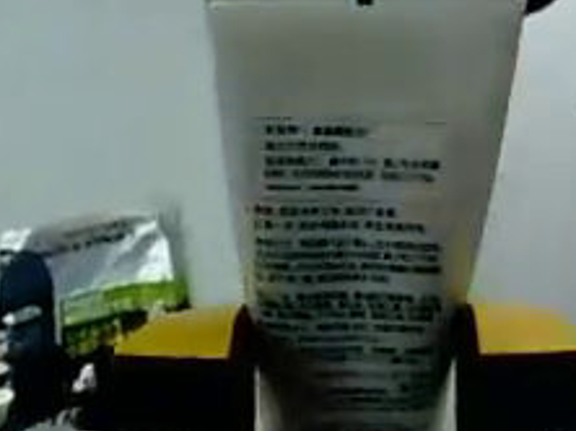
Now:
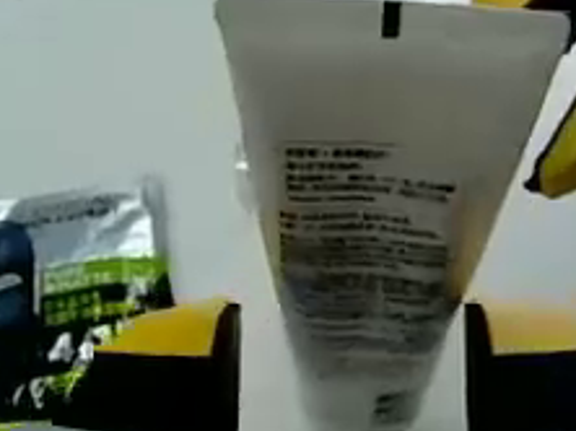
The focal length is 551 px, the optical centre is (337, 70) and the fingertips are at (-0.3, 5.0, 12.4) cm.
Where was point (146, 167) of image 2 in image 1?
[157, 187]
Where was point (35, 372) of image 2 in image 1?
[61, 405]
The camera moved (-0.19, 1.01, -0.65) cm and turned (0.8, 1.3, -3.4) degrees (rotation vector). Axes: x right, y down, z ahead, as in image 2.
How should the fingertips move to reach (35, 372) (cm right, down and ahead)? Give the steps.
Same point in image 1: (61, 405)
Lens distortion: too large to triangulate
Estimated depth ≈ 19.7 cm
Right of the camera ≈ -13.9 cm
Down from the camera ≈ 13.9 cm
From the fingertips = (right, down, depth) − fingertips = (-13.9, 13.9, 19.7) − (-0.3, 5.0, 12.4) = (-13.6, 8.9, 7.3) cm
Is that point where the fingertips would close? no
